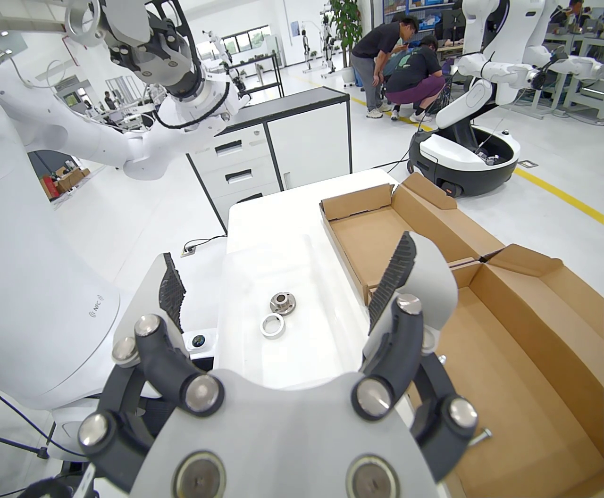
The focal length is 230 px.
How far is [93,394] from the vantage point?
0.332 metres

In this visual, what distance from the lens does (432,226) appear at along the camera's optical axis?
0.519m

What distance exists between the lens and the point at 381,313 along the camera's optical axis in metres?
0.087

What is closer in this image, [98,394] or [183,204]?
[98,394]

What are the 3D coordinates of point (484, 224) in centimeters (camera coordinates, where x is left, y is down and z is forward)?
(-127.4, -9.4, 141.7)

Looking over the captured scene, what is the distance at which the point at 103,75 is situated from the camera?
4956mm

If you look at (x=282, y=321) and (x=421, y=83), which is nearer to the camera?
(x=282, y=321)

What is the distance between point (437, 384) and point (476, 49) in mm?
1792

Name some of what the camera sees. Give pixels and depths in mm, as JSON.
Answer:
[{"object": "bench", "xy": [284, 226], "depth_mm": 708}, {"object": "flanged hub", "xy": [282, 301], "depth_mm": 487}]

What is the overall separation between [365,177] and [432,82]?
9.269 ft

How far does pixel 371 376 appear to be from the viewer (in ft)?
0.200

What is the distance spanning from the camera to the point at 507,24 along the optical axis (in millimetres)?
1005

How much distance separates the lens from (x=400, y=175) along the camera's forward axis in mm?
2052

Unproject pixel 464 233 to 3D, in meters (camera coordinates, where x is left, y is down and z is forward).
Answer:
(-0.371, -0.011, 0.466)

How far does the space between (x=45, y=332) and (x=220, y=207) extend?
3.027 ft

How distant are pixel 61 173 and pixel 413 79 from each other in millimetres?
4937

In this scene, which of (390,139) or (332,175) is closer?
(332,175)

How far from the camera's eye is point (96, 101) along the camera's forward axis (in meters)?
4.851
